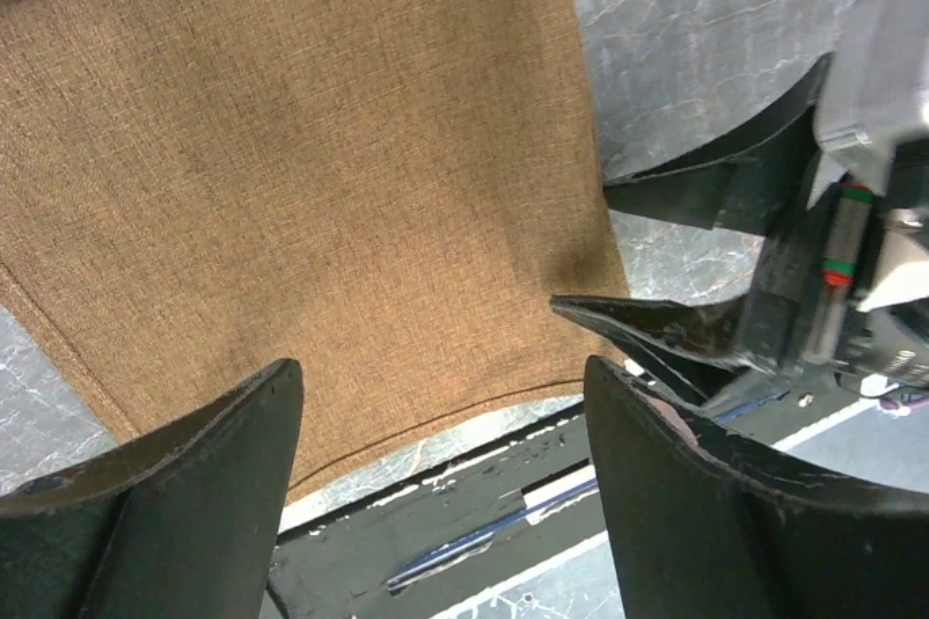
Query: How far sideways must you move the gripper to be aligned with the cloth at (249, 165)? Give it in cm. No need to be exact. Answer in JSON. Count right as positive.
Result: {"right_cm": -7}
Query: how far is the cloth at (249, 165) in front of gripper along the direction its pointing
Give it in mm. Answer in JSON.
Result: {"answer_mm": 101}
